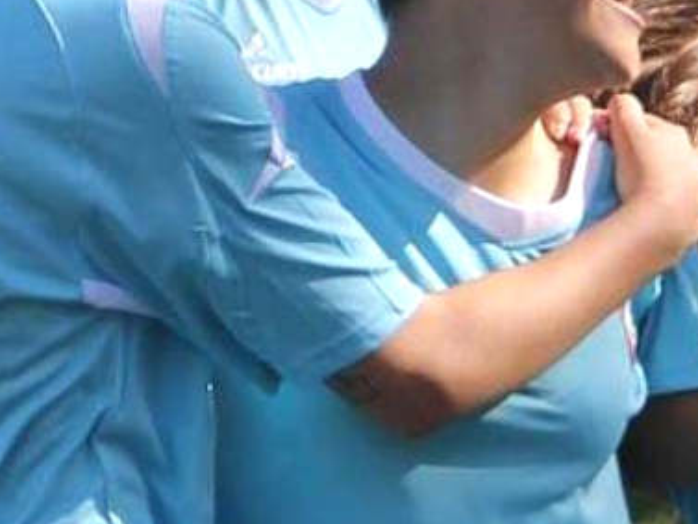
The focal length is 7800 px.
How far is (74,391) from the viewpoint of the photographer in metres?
7.49

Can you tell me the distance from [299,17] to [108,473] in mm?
2773

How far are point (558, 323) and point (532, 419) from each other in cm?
20

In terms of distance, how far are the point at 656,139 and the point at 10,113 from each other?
1.27 metres

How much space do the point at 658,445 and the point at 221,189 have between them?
1.43 metres

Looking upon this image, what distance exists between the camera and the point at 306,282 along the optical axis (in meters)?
7.63

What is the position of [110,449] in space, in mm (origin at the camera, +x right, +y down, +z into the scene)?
(-229, 179, 7498)

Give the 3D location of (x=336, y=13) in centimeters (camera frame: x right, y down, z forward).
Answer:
(-2, -33, 1036)

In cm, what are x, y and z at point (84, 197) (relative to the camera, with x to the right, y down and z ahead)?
(-25, -6, 746)

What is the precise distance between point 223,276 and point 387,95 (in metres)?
0.96

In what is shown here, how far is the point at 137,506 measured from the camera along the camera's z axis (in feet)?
24.7

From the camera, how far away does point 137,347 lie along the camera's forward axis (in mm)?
7601

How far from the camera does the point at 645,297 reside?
890cm

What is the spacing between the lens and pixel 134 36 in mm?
7510

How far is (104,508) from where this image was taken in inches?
293

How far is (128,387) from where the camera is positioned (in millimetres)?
7555

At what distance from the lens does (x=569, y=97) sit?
8.50 meters

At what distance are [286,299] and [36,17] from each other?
15.3 inches
